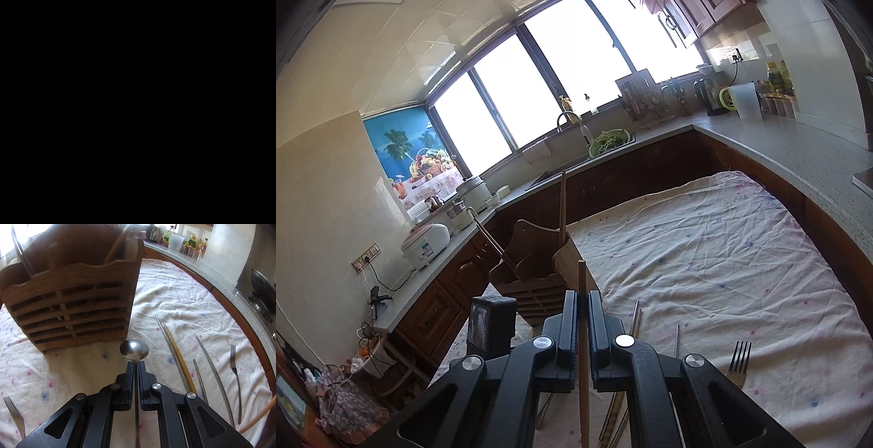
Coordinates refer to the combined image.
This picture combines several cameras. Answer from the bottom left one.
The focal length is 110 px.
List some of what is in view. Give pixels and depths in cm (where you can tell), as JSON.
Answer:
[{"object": "floral tablecloth", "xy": [186, 301], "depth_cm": 27.6}, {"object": "metal ladle", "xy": [134, 351], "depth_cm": 12.3}, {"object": "fork", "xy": [233, 365]}, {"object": "wooden utensil caddy", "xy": [70, 303], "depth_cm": 9.3}]

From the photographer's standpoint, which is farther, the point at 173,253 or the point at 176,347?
the point at 173,253

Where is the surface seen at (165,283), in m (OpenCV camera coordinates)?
(0.090, -0.168, 0.324)

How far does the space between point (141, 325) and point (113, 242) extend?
0.461 ft

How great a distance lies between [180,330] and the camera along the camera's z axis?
0.21 metres

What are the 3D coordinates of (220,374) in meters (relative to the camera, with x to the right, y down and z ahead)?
(0.153, 0.071, 0.159)

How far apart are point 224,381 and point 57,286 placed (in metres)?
0.27

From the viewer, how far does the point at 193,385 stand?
14.0cm

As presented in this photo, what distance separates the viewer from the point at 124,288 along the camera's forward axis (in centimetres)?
10.0

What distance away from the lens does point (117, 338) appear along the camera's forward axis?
0.534 feet

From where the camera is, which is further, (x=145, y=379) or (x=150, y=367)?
(x=150, y=367)

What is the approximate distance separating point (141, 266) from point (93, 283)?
37.1 centimetres

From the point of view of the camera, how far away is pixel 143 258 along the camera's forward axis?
403 millimetres

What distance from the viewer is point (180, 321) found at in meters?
0.22

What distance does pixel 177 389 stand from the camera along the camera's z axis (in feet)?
0.45

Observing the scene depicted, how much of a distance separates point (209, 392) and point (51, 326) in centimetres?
23.8

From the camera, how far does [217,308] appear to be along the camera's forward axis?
0.976 ft

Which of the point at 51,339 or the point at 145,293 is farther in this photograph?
the point at 145,293
